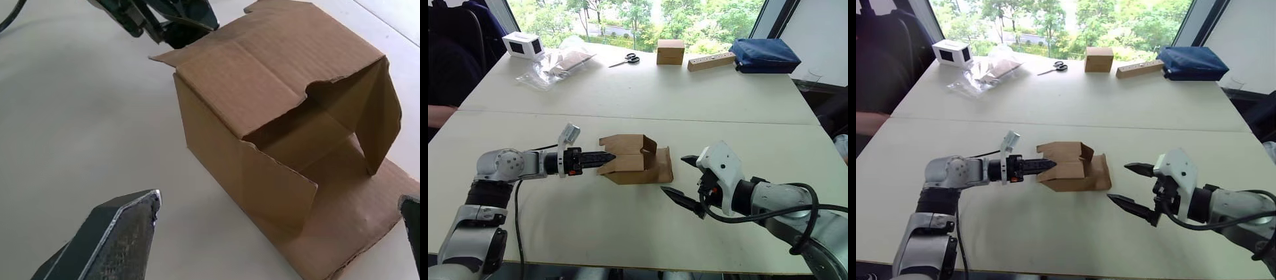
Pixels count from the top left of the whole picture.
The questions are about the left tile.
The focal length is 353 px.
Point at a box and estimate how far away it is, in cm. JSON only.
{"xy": [290, 180], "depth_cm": 16.8}
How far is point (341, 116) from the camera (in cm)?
22.3
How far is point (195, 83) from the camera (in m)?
0.182
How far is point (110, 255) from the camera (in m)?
0.068
